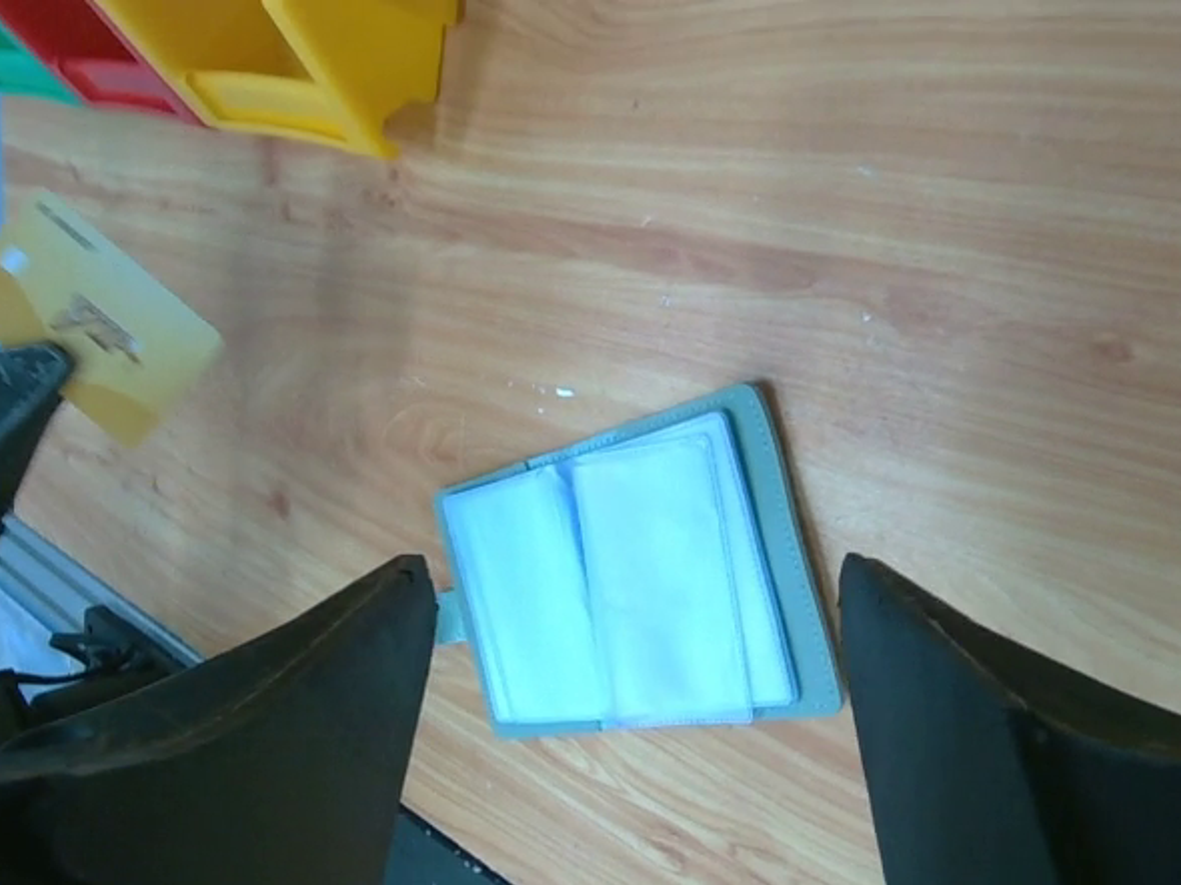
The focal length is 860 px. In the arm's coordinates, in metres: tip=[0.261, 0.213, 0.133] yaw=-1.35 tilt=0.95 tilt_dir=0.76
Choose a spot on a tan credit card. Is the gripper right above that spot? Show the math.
Tan credit card: at (57, 289)
Where the gripper would land: (884, 498)
Offset right in the image ≈ -0.254 m
Offset up in the image ≈ 0.069 m
Image right, in the arm's axes = (cos(yaw), sin(yaw)) = (cos(-1.35), sin(-1.35)) = (0.219, -0.976)
Image up, in the arm's axes = (-sin(yaw), cos(yaw)) = (0.976, 0.219)
Move = offset right × image right + offset up × image up = -0.254 × (0.219, -0.976) + 0.069 × (0.976, 0.219) = (0.012, 0.263) m
Goal = tip + move = (0.261, 0.213) + (0.012, 0.263) = (0.273, 0.476) m
Length of the move = √(0.012² + 0.263²) = 0.263 m
Lined up (within 0.02 m)? 0.263 ≥ 0.02, so no
